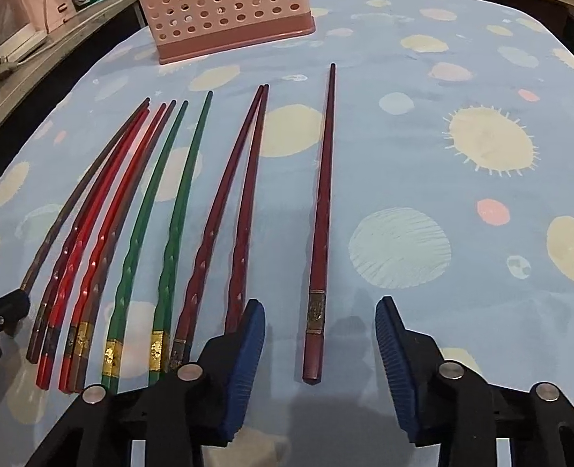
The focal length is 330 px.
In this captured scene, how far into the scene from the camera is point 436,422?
0.200 ft

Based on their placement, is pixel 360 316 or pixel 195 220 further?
pixel 195 220

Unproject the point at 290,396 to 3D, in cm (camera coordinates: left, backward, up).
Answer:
(0.0, -12.5, -6.7)

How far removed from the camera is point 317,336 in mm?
135

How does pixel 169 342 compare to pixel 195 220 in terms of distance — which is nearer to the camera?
pixel 169 342

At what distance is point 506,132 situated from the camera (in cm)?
18.3

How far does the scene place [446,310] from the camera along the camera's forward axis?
0.431 feet

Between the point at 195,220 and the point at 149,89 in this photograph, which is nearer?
the point at 195,220

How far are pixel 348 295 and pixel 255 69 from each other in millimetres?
228

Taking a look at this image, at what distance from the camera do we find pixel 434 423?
2.39 inches

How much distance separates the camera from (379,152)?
7.51 inches

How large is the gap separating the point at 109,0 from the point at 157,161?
61.3cm

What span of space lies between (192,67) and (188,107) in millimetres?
83

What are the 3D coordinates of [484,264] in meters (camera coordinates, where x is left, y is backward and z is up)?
(-0.094, -0.139, -0.015)

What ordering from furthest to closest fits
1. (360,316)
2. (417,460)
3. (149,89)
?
(149,89) > (360,316) > (417,460)

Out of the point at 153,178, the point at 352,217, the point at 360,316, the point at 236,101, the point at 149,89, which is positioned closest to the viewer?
the point at 360,316

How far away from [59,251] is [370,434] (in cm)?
22.6

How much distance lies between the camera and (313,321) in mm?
140

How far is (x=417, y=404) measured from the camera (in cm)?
6.7

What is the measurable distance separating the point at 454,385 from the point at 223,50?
0.365 m

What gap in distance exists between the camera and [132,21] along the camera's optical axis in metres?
0.556

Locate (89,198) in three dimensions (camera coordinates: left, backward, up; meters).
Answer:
(0.150, -0.218, 0.025)

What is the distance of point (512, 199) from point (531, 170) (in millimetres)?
33
